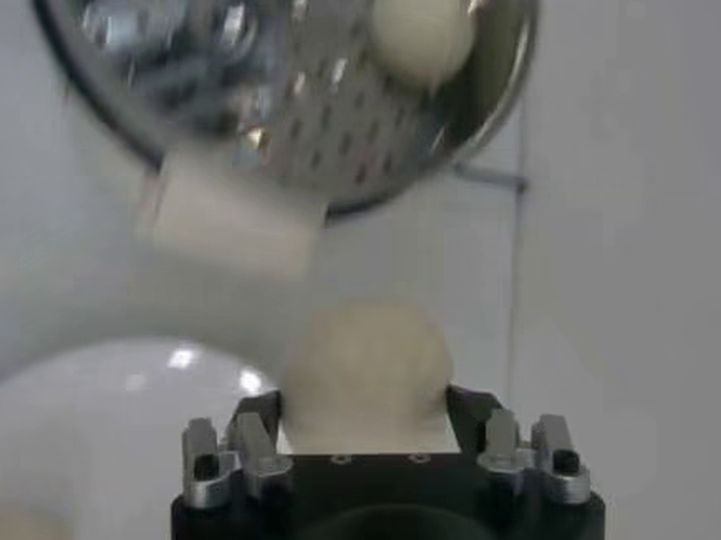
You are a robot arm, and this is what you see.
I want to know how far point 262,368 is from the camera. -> 48.7 cm.
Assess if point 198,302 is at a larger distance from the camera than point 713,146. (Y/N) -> N.
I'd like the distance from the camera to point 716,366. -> 64.8 cm.
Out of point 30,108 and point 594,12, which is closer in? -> Point 30,108.
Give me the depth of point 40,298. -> 41.7 cm.
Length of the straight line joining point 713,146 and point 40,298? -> 74.6 cm.
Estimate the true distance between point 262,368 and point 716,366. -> 52.8 cm.
